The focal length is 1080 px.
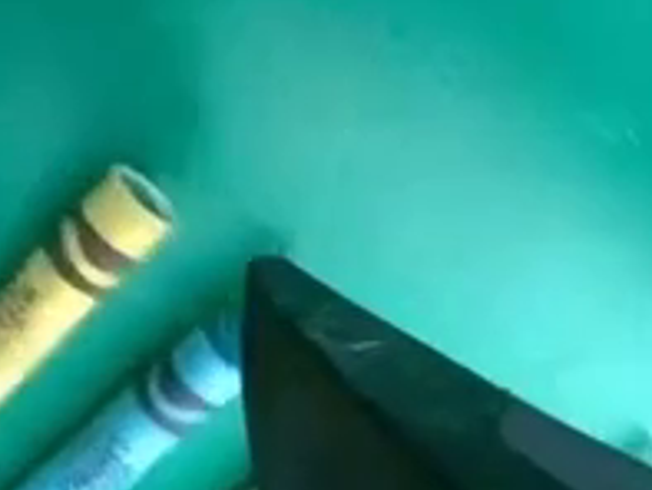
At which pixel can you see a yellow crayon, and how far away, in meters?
(74, 273), 0.117 meters

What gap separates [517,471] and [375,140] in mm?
59

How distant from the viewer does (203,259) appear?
5.00 inches

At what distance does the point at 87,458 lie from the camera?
5.20 inches

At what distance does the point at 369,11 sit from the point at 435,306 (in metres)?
0.04

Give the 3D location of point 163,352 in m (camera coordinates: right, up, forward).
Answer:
(-0.020, -0.013, 0.133)

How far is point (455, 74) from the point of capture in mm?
123

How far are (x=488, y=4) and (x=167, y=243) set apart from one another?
4.3 cm

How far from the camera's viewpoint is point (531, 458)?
0.244 feet

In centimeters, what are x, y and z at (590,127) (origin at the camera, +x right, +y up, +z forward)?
(2.9, 1.4, 13.4)

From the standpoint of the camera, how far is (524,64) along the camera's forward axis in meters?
0.13

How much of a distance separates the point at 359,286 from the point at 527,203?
2.2 cm

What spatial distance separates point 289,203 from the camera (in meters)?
0.13

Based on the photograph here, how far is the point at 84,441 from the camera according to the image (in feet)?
0.43

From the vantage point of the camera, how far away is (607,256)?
0.482 ft

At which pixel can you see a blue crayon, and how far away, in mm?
(120, 448), 131 mm
